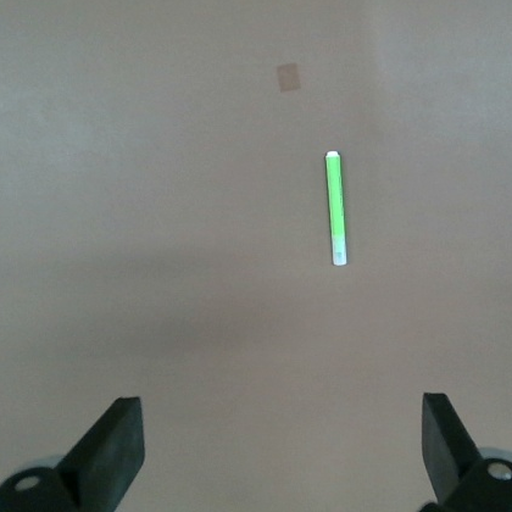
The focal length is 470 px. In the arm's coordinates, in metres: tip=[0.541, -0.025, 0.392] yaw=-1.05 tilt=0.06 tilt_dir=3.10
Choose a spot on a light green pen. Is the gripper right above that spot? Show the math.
Light green pen: pixel (333, 159)
Spot straight below the gripper: (317, 229)
Gap right in the image ≈ 0.019 m
Gap up in the image ≈ 0.082 m
Image right, in the arm's axes = (cos(yaw), sin(yaw)) = (cos(-1.05), sin(-1.05)) = (0.498, -0.867)
Image up, in the arm's axes = (-sin(yaw), cos(yaw)) = (0.867, 0.498)
Move = gap right · image right + gap up · image up = 0.019 · (0.498, -0.867) + 0.082 · (0.867, 0.498) = (0.081, 0.024) m
Target = tip + move = (0.541, -0.025) + (0.081, 0.024) = (0.622, -0.001) m
Length of the move = √(0.081² + 0.024²) = 0.084 m
Lined up (within 0.02 m)? 0.084 ≥ 0.02, so no
